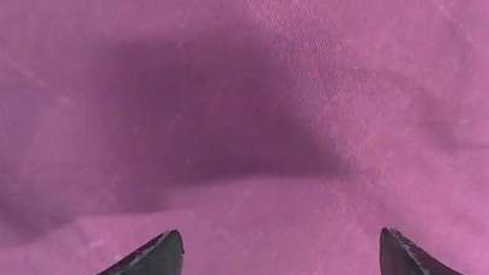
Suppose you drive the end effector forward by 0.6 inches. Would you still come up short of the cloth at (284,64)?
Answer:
yes
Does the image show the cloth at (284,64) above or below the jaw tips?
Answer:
above
